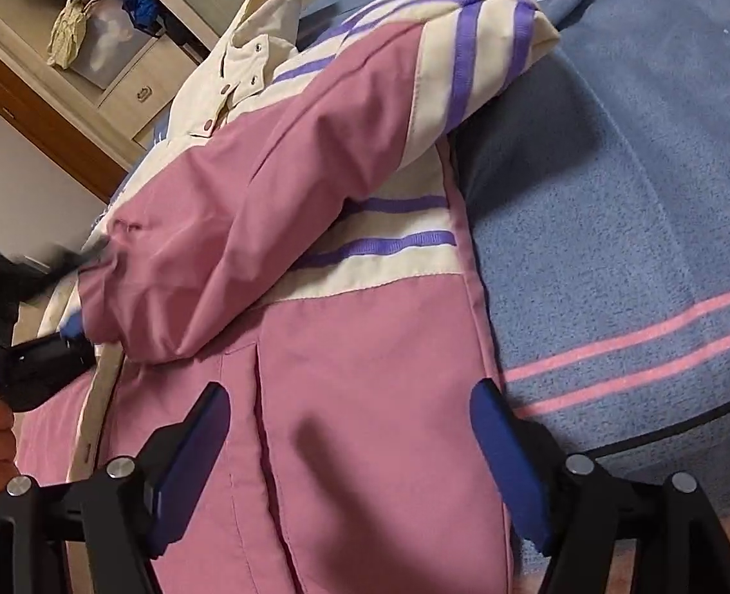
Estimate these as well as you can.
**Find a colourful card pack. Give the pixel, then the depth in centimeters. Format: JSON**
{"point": null, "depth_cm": null}

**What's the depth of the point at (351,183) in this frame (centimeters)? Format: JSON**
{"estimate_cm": 15.5}

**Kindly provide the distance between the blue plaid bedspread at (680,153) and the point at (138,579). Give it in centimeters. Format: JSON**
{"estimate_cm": 21.0}

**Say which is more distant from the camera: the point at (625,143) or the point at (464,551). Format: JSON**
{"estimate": "point at (625,143)"}

